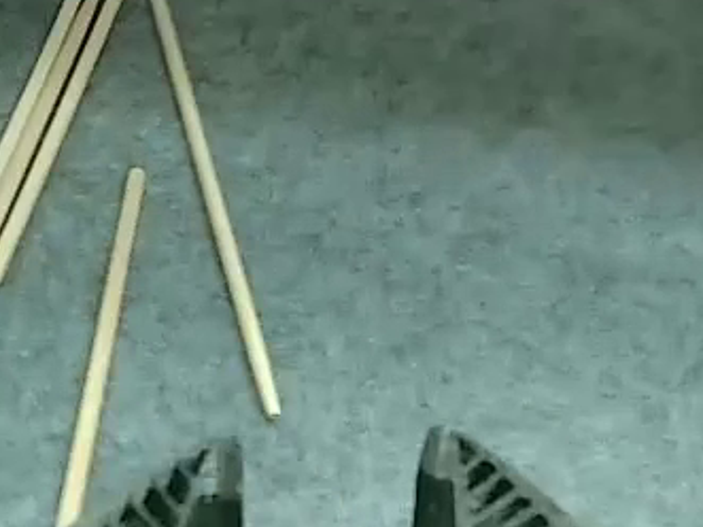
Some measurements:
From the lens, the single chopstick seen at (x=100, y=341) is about thirty-one centimetres away.
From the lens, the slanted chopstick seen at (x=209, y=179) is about thirty-five centimetres away.
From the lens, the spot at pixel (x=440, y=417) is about thirty-two centimetres away.
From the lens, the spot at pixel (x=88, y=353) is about thirty centimetres away.
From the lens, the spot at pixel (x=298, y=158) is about thirty-six centimetres away.
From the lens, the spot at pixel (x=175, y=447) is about thirty centimetres away.
